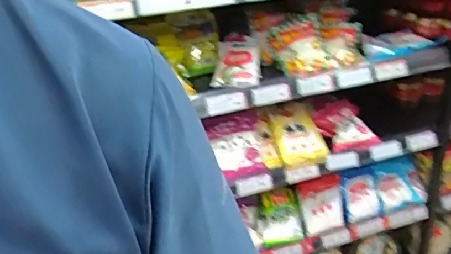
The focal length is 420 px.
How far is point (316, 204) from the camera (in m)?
1.283
